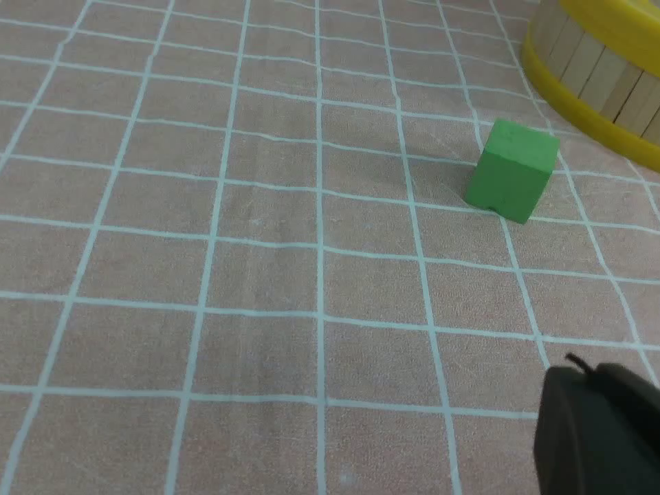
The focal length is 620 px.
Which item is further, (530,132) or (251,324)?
(530,132)

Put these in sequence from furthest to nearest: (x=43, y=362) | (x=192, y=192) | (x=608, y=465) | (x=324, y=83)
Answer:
1. (x=324, y=83)
2. (x=192, y=192)
3. (x=43, y=362)
4. (x=608, y=465)

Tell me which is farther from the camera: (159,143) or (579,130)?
(579,130)

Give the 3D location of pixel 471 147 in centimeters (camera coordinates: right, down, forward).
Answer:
(8.5, -6.0, 37.0)

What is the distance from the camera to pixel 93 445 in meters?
0.207

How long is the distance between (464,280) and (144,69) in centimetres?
22.1

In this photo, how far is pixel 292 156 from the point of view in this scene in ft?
1.094

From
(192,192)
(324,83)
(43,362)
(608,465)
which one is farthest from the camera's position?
(324,83)

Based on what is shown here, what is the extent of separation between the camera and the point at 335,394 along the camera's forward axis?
236 mm

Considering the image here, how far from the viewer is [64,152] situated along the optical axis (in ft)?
1.001

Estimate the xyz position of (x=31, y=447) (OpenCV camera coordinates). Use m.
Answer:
(-0.096, 0.065, 0.204)

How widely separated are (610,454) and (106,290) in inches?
8.27

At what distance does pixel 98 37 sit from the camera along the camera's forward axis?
0.379 m

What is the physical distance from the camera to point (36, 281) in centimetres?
25.0

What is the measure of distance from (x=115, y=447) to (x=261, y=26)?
308 mm

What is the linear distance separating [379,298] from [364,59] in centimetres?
21.0

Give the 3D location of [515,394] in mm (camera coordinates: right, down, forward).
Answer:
(75, 60, 251)

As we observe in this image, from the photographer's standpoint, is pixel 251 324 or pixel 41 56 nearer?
pixel 251 324

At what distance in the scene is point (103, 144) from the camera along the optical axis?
0.313 metres

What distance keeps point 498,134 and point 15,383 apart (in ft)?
0.805

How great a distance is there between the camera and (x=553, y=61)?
415 mm

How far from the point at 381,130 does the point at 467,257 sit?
10.4 cm

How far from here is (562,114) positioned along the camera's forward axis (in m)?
0.411
